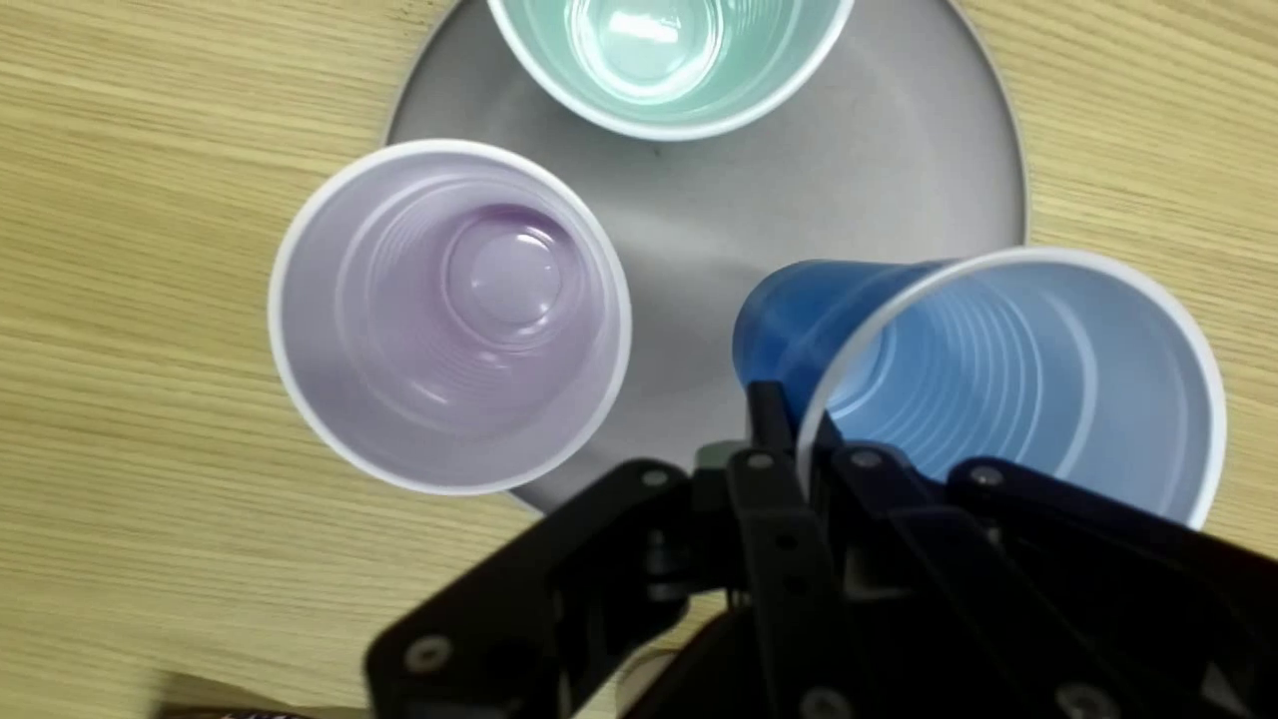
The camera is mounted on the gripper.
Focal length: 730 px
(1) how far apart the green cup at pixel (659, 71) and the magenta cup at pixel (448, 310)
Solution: 12.8 centimetres
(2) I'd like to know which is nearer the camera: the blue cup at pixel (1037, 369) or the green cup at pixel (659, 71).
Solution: the blue cup
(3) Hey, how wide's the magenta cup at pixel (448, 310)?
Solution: 9.3 centimetres
